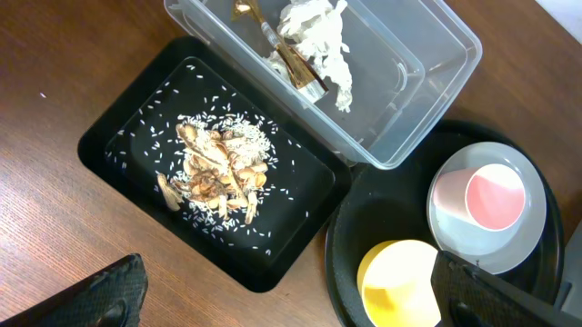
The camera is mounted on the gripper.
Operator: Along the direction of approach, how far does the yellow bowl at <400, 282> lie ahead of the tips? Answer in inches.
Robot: 8.8 in.
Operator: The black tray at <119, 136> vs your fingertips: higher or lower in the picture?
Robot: Higher.
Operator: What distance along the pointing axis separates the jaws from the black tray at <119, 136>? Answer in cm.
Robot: 25.9 cm.
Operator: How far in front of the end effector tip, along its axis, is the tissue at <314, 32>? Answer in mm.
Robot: 325 mm.
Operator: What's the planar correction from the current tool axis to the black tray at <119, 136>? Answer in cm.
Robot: Left by 20.7 cm, then down by 5.2 cm.
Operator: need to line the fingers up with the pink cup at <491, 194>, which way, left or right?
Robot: Right.
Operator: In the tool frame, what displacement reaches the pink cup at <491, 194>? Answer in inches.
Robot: Right by 9.0 in, then down by 4.2 in, then forward by 8.5 in.
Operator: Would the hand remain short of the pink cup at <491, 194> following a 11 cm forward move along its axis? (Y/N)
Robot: Y.
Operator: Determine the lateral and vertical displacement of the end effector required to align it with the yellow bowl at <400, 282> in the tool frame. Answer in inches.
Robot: Right by 5.9 in, then down by 9.9 in.
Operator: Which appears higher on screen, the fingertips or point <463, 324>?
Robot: The fingertips.
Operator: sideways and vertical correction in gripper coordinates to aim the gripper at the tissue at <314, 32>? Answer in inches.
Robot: Right by 1.1 in, then up by 2.3 in.
